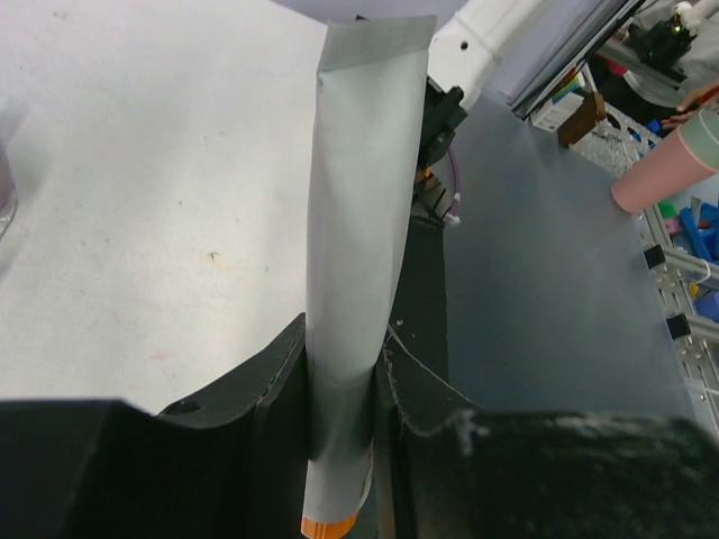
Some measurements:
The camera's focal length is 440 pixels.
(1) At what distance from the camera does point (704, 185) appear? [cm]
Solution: About 209 cm.
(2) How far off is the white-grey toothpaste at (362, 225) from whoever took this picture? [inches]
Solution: About 4 in.
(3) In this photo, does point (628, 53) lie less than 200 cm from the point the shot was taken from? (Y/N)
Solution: Y.
